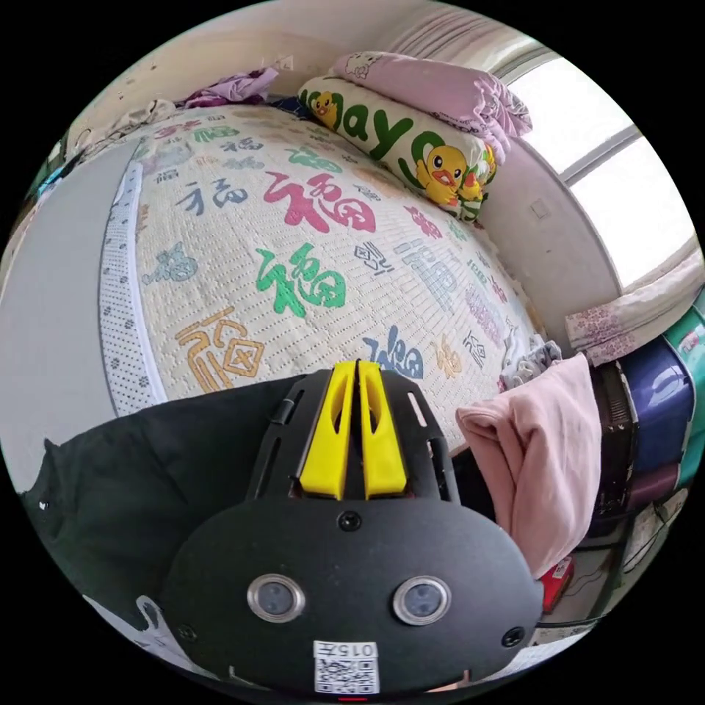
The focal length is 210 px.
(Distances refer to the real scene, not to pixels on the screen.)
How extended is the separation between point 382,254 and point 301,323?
199mm

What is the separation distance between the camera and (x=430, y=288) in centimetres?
34.2

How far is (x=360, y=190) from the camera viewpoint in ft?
1.23

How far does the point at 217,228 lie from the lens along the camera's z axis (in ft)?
0.64

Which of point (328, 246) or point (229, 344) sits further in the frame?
point (328, 246)

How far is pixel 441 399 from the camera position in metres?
0.26

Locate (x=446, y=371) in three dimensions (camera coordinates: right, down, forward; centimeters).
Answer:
(13.3, 1.6, 28.5)

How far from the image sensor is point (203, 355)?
0.504ft

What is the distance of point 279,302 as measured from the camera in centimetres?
20.3

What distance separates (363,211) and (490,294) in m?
0.42

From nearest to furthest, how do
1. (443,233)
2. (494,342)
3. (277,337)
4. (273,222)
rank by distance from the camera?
1. (277,337)
2. (273,222)
3. (494,342)
4. (443,233)

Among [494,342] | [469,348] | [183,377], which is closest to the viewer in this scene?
[183,377]

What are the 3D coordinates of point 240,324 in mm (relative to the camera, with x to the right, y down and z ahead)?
(-110, -35, 177)

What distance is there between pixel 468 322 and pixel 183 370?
0.45 meters

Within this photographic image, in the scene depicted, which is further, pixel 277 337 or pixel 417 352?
pixel 417 352

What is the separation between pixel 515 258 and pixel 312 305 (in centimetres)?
118.0

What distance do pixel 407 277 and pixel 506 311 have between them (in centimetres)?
45.1

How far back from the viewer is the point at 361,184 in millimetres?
392

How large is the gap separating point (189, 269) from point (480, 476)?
37.7 centimetres

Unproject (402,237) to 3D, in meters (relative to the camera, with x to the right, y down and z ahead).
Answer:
(0.094, -0.247, 0.367)

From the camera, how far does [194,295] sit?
0.16 m

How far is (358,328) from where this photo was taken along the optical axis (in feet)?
0.78

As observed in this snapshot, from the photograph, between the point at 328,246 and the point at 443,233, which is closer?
the point at 328,246
